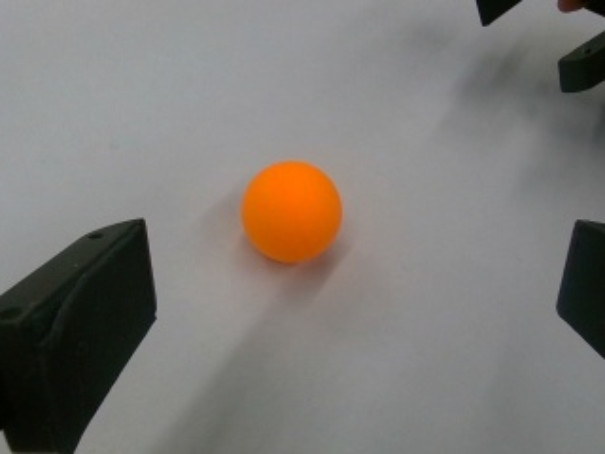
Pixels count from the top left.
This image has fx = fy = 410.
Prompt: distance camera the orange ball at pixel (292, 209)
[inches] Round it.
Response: Looks like 6 in.

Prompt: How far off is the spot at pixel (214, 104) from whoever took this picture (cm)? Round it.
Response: That's 22 cm.

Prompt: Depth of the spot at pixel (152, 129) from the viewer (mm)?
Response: Estimated at 206 mm.

